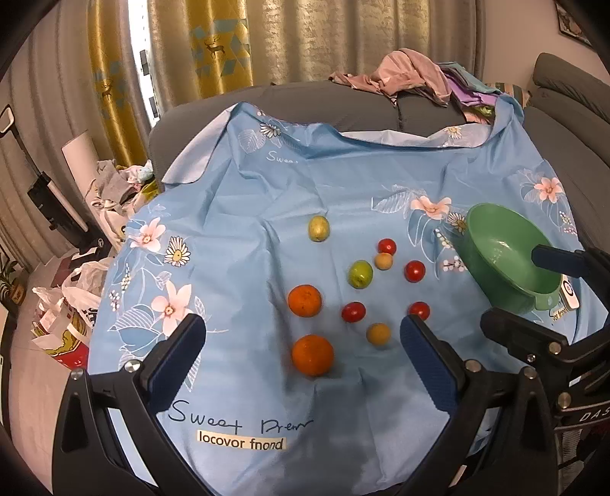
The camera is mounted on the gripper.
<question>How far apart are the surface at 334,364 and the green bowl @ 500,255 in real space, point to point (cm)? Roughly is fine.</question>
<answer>35 centimetres.</answer>
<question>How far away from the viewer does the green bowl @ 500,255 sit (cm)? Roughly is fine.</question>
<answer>32 centimetres.</answer>
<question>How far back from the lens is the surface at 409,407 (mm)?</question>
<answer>182 millimetres.</answer>
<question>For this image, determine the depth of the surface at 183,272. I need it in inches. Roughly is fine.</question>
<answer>13 inches.</answer>
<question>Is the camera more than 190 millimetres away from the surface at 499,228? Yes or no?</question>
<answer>Yes.</answer>
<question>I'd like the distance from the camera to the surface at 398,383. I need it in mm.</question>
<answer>190 millimetres.</answer>
